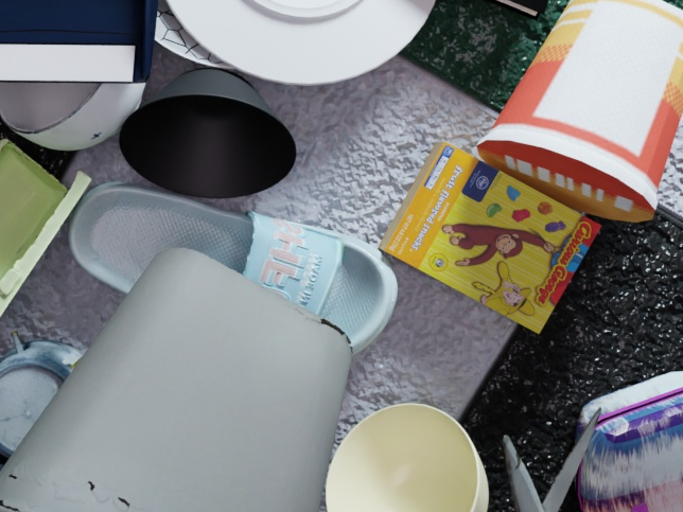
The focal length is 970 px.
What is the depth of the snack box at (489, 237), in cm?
71.0
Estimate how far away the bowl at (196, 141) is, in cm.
69.1
